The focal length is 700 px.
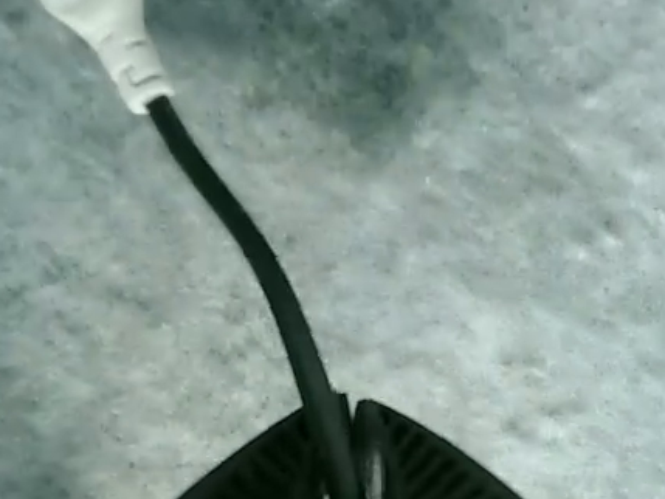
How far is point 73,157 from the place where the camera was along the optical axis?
0.168 meters

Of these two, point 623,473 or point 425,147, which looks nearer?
point 425,147

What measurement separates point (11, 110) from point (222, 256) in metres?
0.055

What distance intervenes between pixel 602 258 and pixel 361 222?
62 mm

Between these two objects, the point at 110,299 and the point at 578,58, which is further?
the point at 110,299

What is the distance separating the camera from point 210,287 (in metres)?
0.177

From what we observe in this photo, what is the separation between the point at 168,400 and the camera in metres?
0.186

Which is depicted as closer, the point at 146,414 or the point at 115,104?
the point at 115,104

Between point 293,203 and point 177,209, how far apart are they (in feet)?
0.089

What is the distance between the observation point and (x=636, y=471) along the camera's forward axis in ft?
0.623

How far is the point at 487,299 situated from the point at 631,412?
0.055 m

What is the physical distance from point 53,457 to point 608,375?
0.487 ft

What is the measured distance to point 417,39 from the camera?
0.158 meters

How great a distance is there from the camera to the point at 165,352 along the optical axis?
0.597 ft

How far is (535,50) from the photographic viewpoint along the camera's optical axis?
158mm

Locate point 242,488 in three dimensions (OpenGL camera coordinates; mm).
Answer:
(-13, -34, -100)

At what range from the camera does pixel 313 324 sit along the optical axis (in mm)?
179

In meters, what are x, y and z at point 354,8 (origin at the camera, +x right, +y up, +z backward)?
(0.005, 0.053, -0.156)

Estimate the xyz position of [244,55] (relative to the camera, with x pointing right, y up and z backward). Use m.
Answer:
(-0.019, 0.043, -0.160)

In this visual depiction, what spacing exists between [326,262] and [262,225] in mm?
18

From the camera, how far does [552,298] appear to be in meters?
0.174
